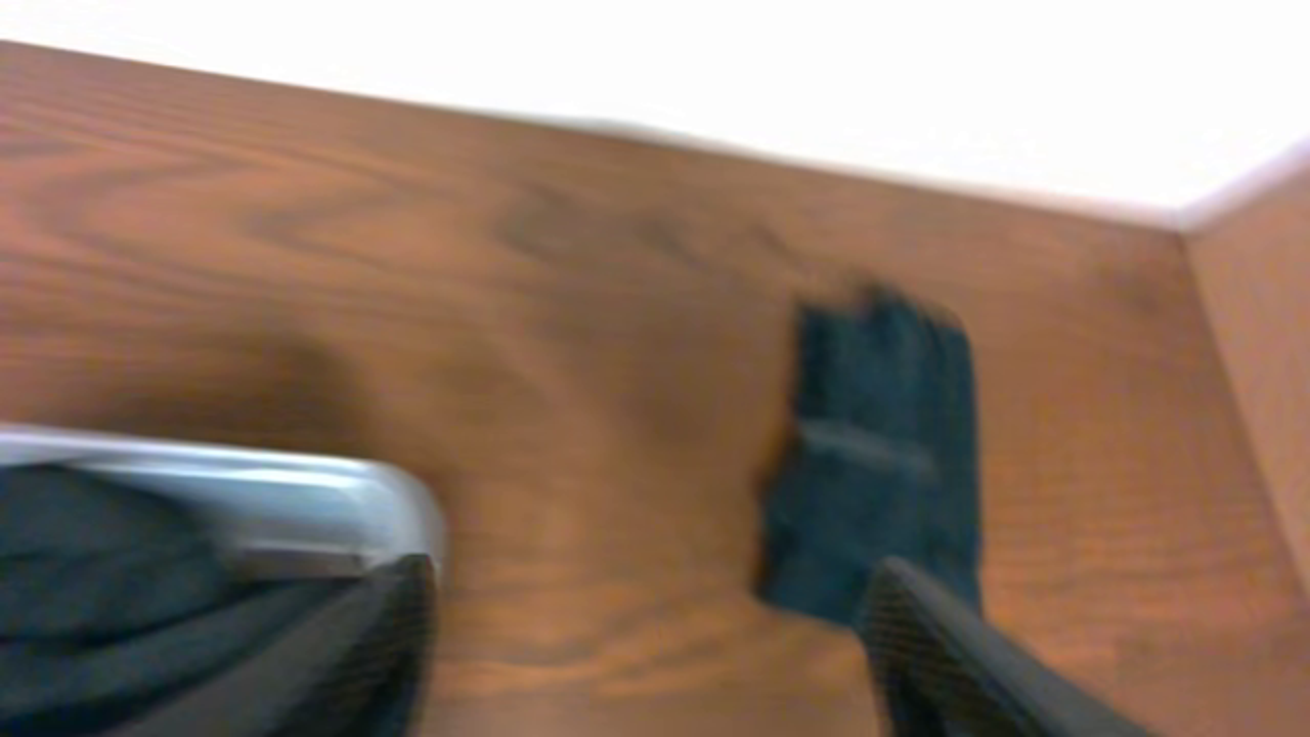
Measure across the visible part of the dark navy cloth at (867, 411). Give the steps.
Physical span ≈ 19.3 cm
Opposite edges: (867, 293), (867, 586)
Span in pixels = 586 − 293 = 293 px
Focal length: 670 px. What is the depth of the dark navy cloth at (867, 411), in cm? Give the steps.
Depth = focal length × physical span ÷ span in pixels = 670 × 19.3 ÷ 293 = 44.1 cm
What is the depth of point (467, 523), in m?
0.34
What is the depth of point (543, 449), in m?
0.37
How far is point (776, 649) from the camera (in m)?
0.36
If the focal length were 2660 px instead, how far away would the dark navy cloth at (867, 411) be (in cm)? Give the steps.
Depth = focal length × physical span ÷ span in pixels = 2660 × 19.3 ÷ 293 = 175.2 cm
